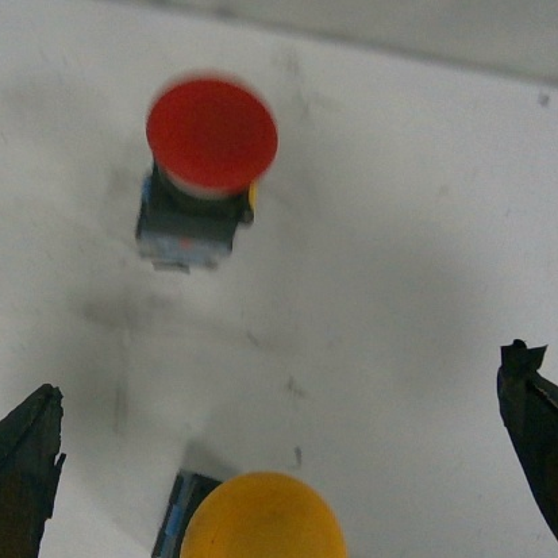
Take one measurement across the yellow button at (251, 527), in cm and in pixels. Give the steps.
Physical span ≈ 3.4 cm
Endpoints: (188, 527), (339, 527)
Span in pixels = 339 - 188 = 151 px
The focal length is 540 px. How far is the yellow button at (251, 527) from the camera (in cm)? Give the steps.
Depth = focal length * physical span / span in pixels = 540 * 3.4 / 151 = 12.2 cm
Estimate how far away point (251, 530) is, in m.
0.12
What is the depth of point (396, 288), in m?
0.23
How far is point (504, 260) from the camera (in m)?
0.25
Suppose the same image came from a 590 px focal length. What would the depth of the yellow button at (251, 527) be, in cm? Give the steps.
Depth = focal length * physical span / span in pixels = 590 * 3.4 / 151 = 13.3 cm
